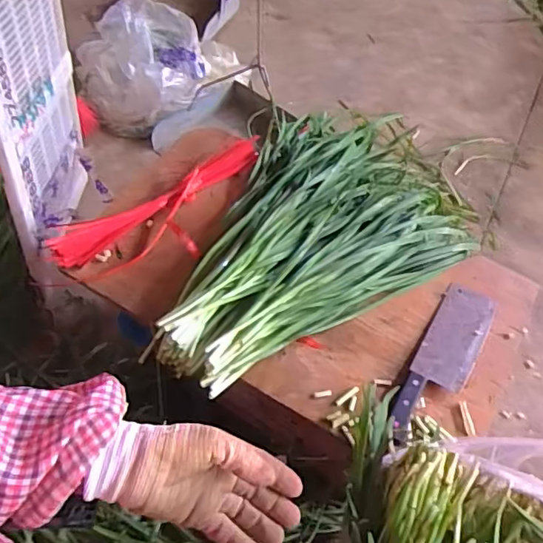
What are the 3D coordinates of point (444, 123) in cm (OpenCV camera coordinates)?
(49.0, -41.9, 154.7)

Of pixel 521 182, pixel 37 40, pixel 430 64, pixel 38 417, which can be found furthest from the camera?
pixel 430 64

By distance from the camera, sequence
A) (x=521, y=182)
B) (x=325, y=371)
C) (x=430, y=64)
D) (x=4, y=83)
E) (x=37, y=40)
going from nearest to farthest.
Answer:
(x=325, y=371)
(x=4, y=83)
(x=37, y=40)
(x=521, y=182)
(x=430, y=64)

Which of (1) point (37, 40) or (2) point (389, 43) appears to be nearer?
(1) point (37, 40)

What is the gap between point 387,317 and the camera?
0.77 meters

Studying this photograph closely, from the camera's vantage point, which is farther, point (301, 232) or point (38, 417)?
point (301, 232)

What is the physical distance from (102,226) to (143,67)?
692mm

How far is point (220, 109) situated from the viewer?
1461mm

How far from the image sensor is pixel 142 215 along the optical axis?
0.82 meters

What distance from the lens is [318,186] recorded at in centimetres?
83.0

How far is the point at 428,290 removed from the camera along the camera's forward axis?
31.46 inches

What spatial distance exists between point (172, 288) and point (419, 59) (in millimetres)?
1322

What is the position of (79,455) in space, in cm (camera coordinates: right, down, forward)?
(-13.4, 12.9, 38.3)

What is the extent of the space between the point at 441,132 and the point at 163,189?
3.084 feet

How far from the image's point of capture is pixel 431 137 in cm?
150.3

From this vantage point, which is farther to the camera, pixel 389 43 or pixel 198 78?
pixel 389 43

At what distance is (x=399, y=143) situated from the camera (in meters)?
0.94

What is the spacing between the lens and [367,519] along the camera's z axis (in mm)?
521

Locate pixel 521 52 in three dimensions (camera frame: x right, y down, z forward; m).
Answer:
(0.814, -0.711, 1.780)

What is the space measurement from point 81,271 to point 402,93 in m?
1.20

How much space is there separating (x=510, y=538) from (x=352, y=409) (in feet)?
0.72

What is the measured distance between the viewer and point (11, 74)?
814 mm

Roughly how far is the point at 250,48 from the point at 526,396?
1.23 m
